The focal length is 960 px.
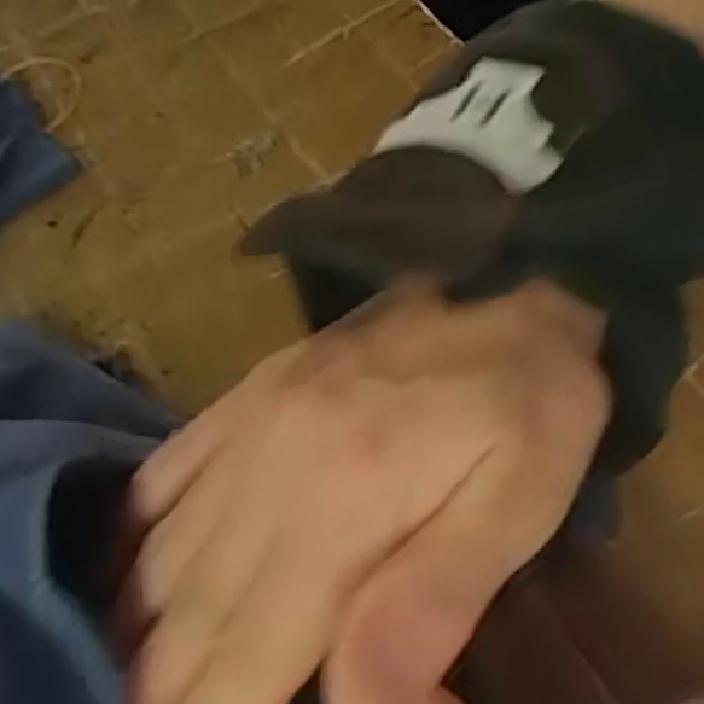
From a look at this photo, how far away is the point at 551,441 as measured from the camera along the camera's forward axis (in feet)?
0.671

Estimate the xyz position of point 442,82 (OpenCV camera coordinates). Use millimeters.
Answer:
(25, -74, 259)

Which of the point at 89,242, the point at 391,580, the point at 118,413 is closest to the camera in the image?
the point at 391,580

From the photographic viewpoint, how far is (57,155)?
41.2 centimetres

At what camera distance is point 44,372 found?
346 mm

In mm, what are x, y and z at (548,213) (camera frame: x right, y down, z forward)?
(46, -33, 224)

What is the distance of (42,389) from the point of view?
34.2 centimetres

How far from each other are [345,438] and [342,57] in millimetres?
284

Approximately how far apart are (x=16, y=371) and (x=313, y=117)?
17.1 cm

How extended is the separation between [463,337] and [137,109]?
267 millimetres

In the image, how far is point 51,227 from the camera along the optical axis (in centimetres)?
39.9

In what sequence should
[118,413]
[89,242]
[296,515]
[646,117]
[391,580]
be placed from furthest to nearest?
[89,242]
[118,413]
[646,117]
[296,515]
[391,580]

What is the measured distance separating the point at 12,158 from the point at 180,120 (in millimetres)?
74

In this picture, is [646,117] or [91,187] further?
[91,187]

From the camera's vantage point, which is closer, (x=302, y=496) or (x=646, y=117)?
(x=302, y=496)

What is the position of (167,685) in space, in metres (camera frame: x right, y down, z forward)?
(-0.038, 0.069, 0.208)

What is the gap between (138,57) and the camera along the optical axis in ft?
1.442

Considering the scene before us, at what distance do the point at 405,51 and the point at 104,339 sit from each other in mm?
195

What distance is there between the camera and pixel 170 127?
1.393ft

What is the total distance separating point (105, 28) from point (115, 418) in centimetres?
21.4

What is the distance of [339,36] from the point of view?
1.454 feet

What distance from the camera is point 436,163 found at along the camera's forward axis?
0.240 m

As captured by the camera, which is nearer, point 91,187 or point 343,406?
point 343,406
